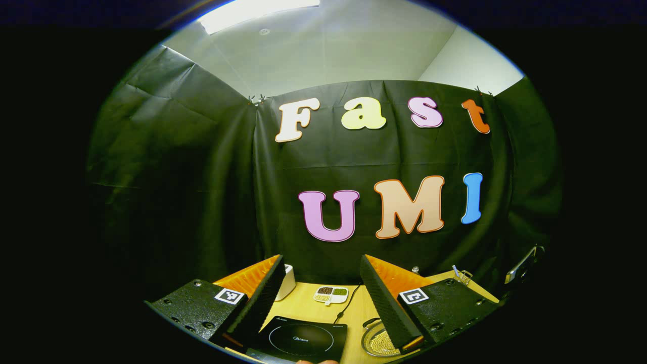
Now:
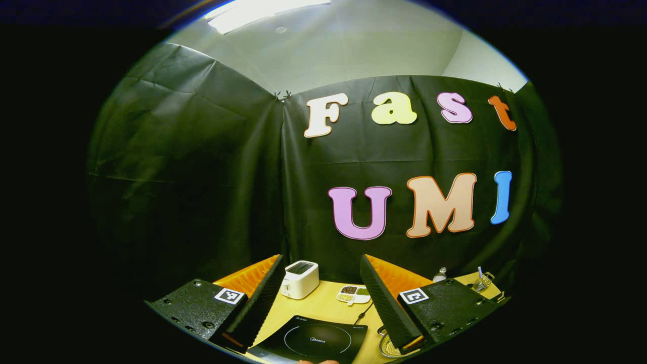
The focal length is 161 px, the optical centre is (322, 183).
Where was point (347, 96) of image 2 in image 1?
[318, 101]
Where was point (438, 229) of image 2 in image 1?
[407, 230]
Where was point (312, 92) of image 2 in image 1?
[285, 97]
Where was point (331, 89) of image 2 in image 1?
[304, 93]
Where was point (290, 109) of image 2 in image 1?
[263, 113]
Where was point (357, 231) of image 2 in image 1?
[327, 233]
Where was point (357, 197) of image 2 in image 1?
[326, 201]
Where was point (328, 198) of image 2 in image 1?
[299, 202]
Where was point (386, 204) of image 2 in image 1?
[355, 207]
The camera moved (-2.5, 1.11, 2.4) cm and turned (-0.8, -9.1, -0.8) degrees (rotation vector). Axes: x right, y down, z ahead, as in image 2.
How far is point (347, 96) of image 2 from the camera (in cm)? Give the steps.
Same point in image 1: (318, 101)
Lens distortion: too large to triangulate
Estimated depth ~ 86.6 cm
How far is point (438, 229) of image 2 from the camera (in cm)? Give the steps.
Same point in image 1: (407, 230)
Lens distortion: too large to triangulate
Estimated depth ~ 56.8 cm
